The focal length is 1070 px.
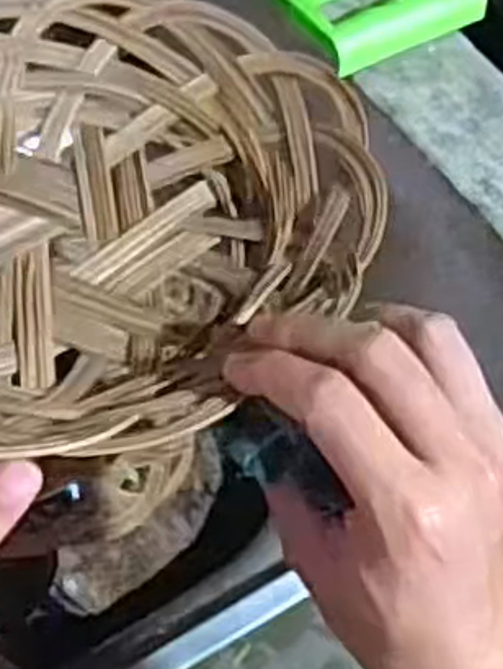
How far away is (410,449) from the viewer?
12.80 inches

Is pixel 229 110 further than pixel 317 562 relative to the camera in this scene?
Yes

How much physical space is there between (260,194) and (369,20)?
182mm

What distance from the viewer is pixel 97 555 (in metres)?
0.66

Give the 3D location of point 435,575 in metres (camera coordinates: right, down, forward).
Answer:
(0.053, 0.069, 0.324)

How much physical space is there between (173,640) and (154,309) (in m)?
0.26

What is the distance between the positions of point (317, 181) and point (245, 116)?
0.05 metres

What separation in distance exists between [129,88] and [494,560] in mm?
254

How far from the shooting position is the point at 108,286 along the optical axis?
417 mm

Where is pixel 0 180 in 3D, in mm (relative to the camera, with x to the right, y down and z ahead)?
(-106, -65, 448)

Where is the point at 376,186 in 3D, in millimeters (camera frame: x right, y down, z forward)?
(47, -56, 402)

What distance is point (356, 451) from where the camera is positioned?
31.9cm

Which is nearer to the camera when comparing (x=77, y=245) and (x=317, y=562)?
(x=317, y=562)

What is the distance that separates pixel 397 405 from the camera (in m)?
0.33

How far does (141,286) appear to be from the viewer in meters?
0.42

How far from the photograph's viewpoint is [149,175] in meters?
0.45

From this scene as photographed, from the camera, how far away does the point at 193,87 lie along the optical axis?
0.47m

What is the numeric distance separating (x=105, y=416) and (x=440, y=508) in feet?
0.37

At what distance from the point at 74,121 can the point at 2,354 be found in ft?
0.40

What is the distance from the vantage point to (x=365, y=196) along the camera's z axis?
40.4 cm
